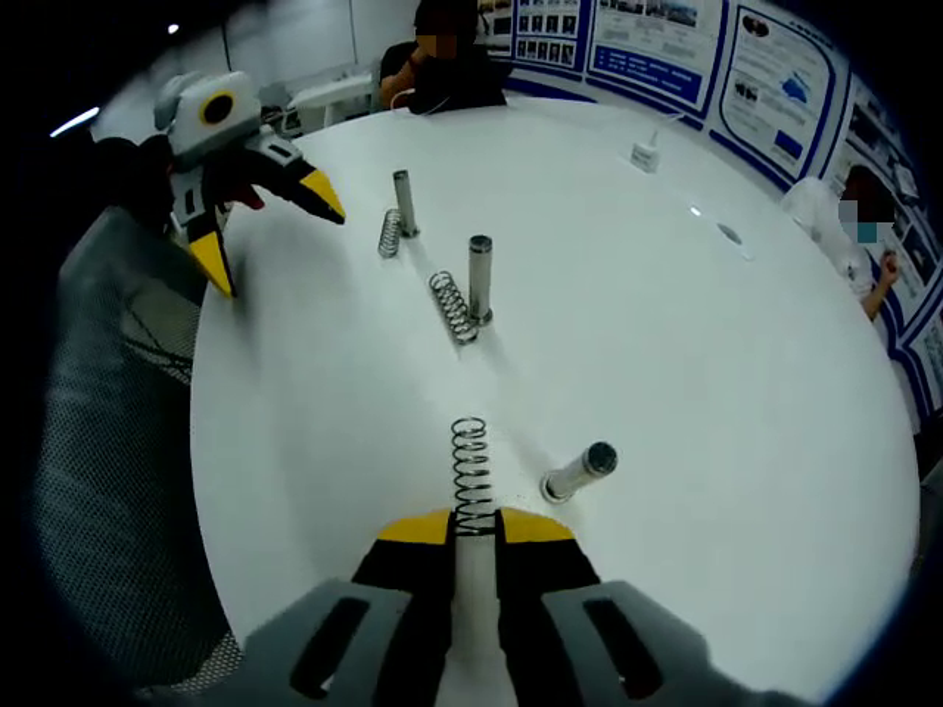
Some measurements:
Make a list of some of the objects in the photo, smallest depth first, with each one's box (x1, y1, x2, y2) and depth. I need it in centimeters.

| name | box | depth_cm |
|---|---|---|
| silver metal cylinder | [541, 442, 617, 504] | 8.8 |
| silver metal cylinder | [469, 234, 494, 327] | 14.0 |
| silver metal cylinder | [393, 169, 420, 239] | 18.8 |
| small white bottle | [631, 113, 684, 174] | 32.4 |

